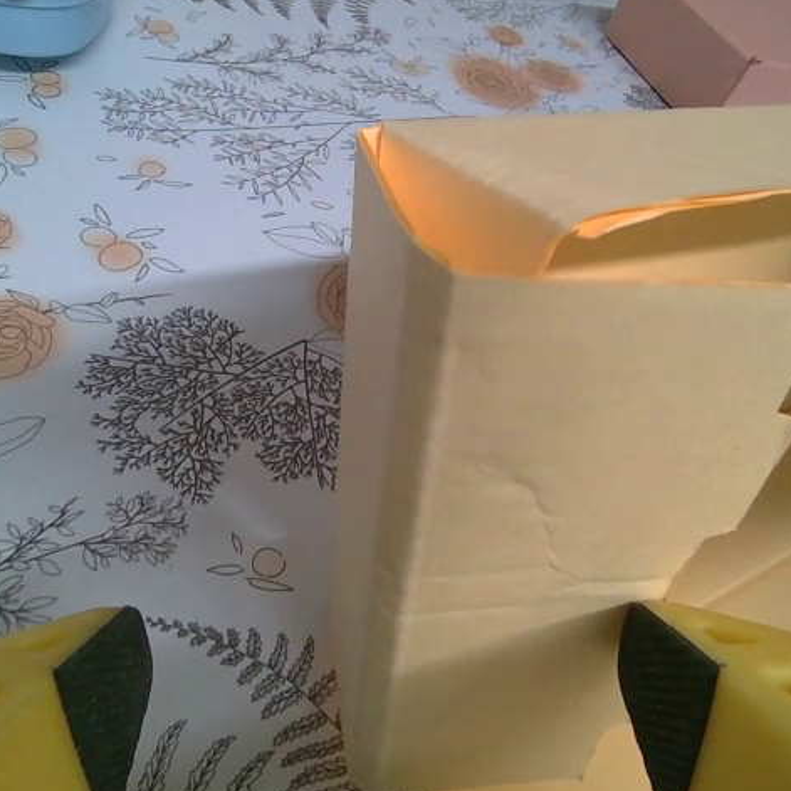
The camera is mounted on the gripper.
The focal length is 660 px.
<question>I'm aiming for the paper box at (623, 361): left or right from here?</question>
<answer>right</answer>
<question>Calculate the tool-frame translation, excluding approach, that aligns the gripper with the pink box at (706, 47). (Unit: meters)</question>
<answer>right by 0.163 m, up by 0.088 m</answer>
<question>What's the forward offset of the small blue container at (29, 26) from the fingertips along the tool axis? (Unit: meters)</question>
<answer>0.171 m</answer>
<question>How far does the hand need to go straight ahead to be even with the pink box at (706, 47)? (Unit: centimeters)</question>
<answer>29.8 cm</answer>
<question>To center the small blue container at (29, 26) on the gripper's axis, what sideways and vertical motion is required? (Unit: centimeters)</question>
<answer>left by 11.4 cm, up by 8.9 cm</answer>
